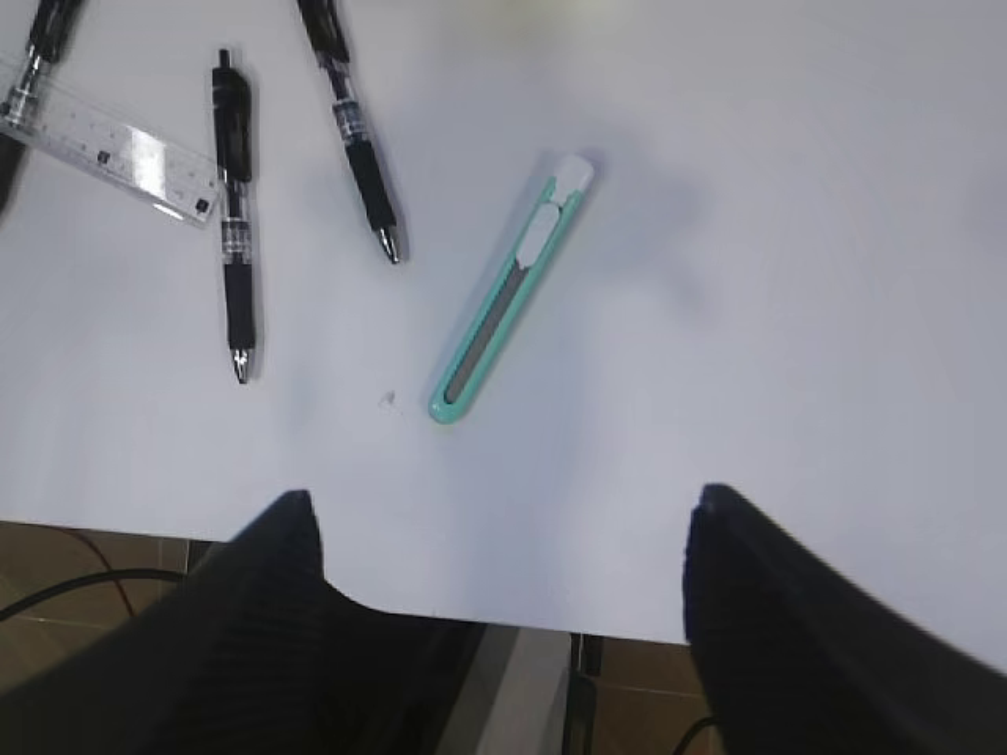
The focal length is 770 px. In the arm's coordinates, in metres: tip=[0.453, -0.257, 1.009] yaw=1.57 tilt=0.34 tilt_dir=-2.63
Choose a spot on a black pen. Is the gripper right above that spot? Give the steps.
Black pen: pixel (40, 46)
Where the gripper would land: (576, 340)
Error right in the image ~ -0.247 m
Error up in the image ~ 0.132 m
Image right, in the arm's axes = (cos(yaw), sin(yaw)) = (cos(1.57), sin(1.57)) = (0.001, 1.000)
Image up, in the arm's axes = (-sin(yaw), cos(yaw)) = (-1.000, 0.001)
Move = error right * image right + error up * image up = -0.247 * (0.001, 1.000) + 0.132 * (-1.000, 0.001) = (-0.132, -0.247) m
New position = tip + move = (0.453, -0.257) + (-0.132, -0.247) = (0.321, -0.504) m
Length of the move = sqrt((-0.132)**2 + (-0.247)**2) = 0.280 m
Lined up (within 0.02 m)? 0.280 >= 0.02, so no
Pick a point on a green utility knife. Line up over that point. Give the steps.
Green utility knife: pixel (560, 197)
Where the gripper would land: (576, 340)
Error right in the image ~ -0.006 m
Error up in the image ~ 0.061 m
Image right, in the arm's axes = (cos(yaw), sin(yaw)) = (cos(1.57), sin(1.57)) = (0.001, 1.000)
Image up, in the arm's axes = (-sin(yaw), cos(yaw)) = (-1.000, 0.001)
Move = error right * image right + error up * image up = -0.006 * (0.001, 1.000) + 0.061 * (-1.000, 0.001) = (-0.061, -0.006) m
New position = tip + move = (0.453, -0.257) + (-0.061, -0.006) = (0.392, -0.263) m
Length of the move = sqrt((-0.061)**2 + (-0.006)**2) = 0.061 m
Lined up already (within 0.02 m)? 0.061 >= 0.02, so no
